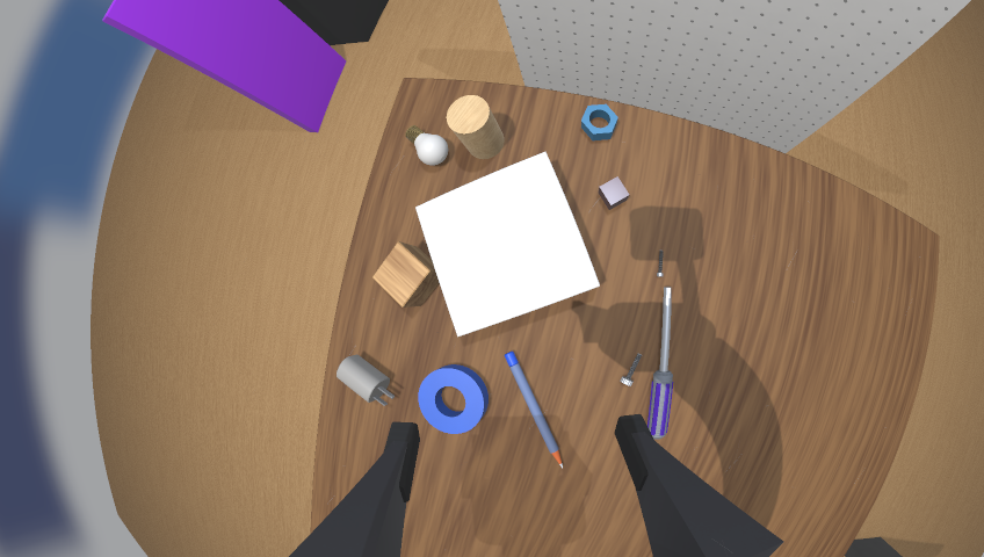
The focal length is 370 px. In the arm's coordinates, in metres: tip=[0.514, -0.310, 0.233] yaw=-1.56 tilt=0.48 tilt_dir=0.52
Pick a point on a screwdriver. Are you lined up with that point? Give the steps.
Screwdriver: at (661, 378)
Going straight down, the gripper lands at: (559, 338)
Error right in the picture ≈ 0.097 m
Error up in the picture ≈ -0.036 m
Picture right, in the arm's axes = (cos(yaw), sin(yaw)) = (cos(-1.56), sin(-1.56)) = (0.011, -1.000)
Picture up, in the arm's axes = (-sin(yaw), cos(yaw)) = (1.000, 0.011)
Move = error right × picture right + error up × picture up = 0.097 × (0.011, -1.000) + (-0.036) × (1.000, 0.011) = (-0.035, -0.097) m
Goal = tip + move = (0.514, -0.310) + (-0.035, -0.097) = (0.479, -0.407) m
Distance to move = √((-0.035)² + (-0.097)²) = 0.103 m
Lined up (within 0.02 m)? 0.103 ≥ 0.02, so no
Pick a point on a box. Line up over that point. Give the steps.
Box: at (505, 245)
Going straight down, the gripper lands at: (559, 338)
Error right in the picture ≈ -0.042 m
Error up in the picture ≈ 0.084 m
Picture right, in the arm's axes = (cos(yaw), sin(yaw)) = (cos(-1.56), sin(-1.56)) = (0.011, -1.000)
Picture up, in the arm's axes = (-sin(yaw), cos(yaw)) = (1.000, 0.011)
Move = error right × picture right + error up × picture up = -0.042 × (0.011, -1.000) + 0.084 × (1.000, 0.011) = (0.084, 0.043) m
Goal = tip + move = (0.514, -0.310) + (0.084, 0.043) = (0.598, -0.267) m
Distance to move = √(0.084² + 0.043²) = 0.094 m
Lined up before the move (within 0.02 m)? 0.094 ≥ 0.02, so no
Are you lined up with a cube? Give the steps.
Cube: at (613, 193)
Going straight down, the gripper lands at: (559, 338)
Error right in the picture ≈ 0.053 m
Error up in the picture ≈ 0.132 m
Picture right, in the arm's axes = (cos(yaw), sin(yaw)) = (cos(-1.56), sin(-1.56)) = (0.011, -1.000)
Picture up, in the arm's axes = (-sin(yaw), cos(yaw)) = (1.000, 0.011)
Move = error right × picture right + error up × picture up = 0.053 × (0.011, -1.000) + 0.132 × (1.000, 0.011) = (0.133, -0.052) m
Goal = tip + move = (0.514, -0.310) + (0.133, -0.052) = (0.647, -0.362) m
Distance to move = √(0.133² + (-0.052)²) = 0.143 m
Lined up (within 0.02 m)? 0.143 ≥ 0.02, so no
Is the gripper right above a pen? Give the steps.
Pen: at (533, 405)
Going straight down, the gripper lands at: (559, 338)
Error right in the picture ≈ -0.023 m
Error up in the picture ≈ -0.064 m
Picture right, in the arm's axes = (cos(yaw), sin(yaw)) = (cos(-1.56), sin(-1.56)) = (0.011, -1.000)
Picture up, in the arm's axes = (-sin(yaw), cos(yaw)) = (1.000, 0.011)
Move = error right × picture right + error up × picture up = -0.023 × (0.011, -1.000) + (-0.064) × (1.000, 0.011) = (-0.064, 0.022) m
Goal = tip + move = (0.514, -0.310) + (-0.064, 0.022) = (0.450, -0.288) m
Distance to move = √((-0.064)² + 0.022²) = 0.068 m
Lined up (within 0.02 m)? 0.068 ≥ 0.02, so no
